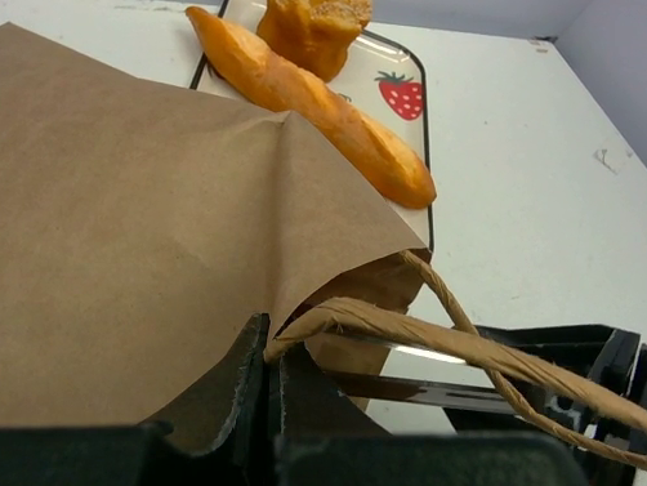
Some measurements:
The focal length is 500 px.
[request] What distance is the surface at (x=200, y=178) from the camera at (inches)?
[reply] I'd say 12.4 inches.
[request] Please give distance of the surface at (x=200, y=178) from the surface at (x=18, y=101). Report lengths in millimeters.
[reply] It comes to 171 millimeters.
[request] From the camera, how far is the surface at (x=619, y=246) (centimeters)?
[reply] Depth: 63.6 centimeters.
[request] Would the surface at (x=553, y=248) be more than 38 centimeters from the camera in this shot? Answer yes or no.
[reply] yes
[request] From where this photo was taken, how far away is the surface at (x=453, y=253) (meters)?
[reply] Approximately 0.520 meters.
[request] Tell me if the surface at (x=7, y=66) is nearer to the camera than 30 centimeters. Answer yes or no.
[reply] no
